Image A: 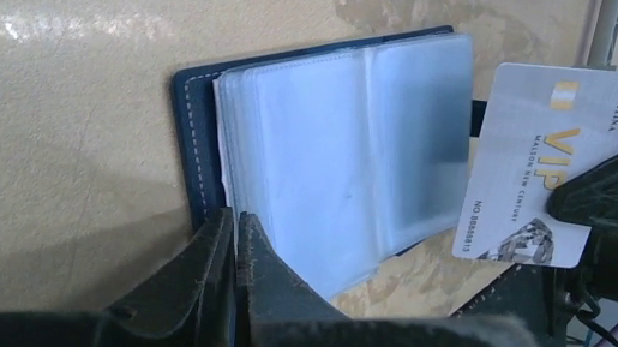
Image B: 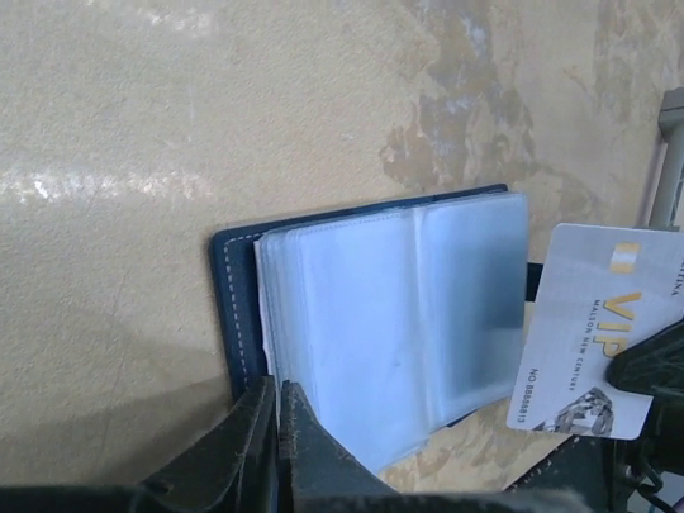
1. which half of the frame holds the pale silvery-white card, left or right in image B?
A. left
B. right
B
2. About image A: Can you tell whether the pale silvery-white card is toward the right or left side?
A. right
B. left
A
